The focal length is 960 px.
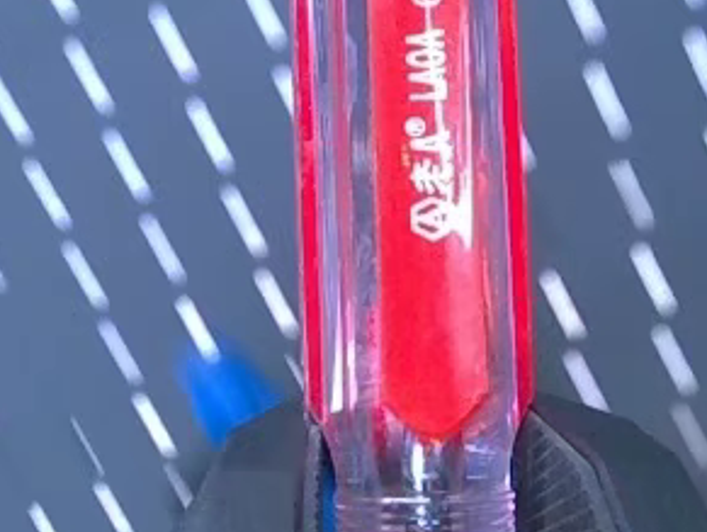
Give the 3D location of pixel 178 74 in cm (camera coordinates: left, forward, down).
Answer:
(3.3, 18.2, -3.6)

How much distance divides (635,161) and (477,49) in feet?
0.318

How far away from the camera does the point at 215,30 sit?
0.179 metres

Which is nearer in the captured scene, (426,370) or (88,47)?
(426,370)

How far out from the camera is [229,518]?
0.072 m

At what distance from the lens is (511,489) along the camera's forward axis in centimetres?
9.3

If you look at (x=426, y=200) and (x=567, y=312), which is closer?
(x=426, y=200)

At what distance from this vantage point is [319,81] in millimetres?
97

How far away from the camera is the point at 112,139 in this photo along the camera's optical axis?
185 mm

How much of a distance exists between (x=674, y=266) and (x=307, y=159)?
109mm

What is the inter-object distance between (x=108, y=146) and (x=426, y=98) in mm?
109

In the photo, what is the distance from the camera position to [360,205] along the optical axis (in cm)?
9.2

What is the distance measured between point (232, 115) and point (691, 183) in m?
0.087

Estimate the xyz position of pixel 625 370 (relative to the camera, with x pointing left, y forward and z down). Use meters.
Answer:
(-0.054, 0.190, 0.021)

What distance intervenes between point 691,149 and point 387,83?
4.20 inches

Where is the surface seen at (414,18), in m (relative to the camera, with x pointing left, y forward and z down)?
(-0.006, 0.092, -0.023)

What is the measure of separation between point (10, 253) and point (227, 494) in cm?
13.0

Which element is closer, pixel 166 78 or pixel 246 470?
pixel 246 470

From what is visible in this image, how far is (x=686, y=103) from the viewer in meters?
0.179

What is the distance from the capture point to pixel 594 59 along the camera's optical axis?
17.8cm

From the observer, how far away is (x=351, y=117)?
9.3 cm
